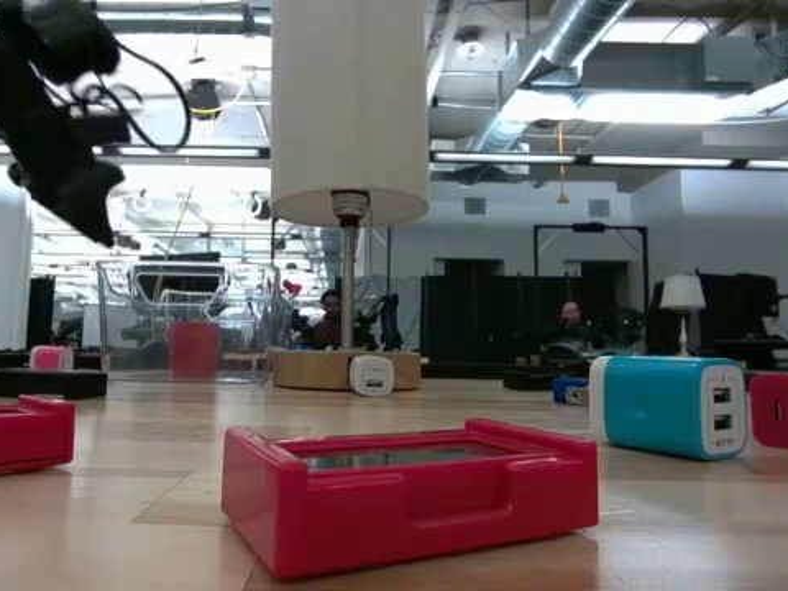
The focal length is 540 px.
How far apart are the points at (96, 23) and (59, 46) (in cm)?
4.3
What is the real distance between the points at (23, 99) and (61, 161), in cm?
6.1
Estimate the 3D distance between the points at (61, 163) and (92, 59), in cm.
10.3
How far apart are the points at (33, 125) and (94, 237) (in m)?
0.12
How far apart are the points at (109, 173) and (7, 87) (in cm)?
10.9
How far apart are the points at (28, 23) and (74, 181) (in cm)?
15.1
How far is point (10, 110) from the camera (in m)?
0.47
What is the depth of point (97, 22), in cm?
50.5
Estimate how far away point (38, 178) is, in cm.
50.6
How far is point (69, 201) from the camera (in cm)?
46.7
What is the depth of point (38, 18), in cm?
49.5
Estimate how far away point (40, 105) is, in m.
0.49
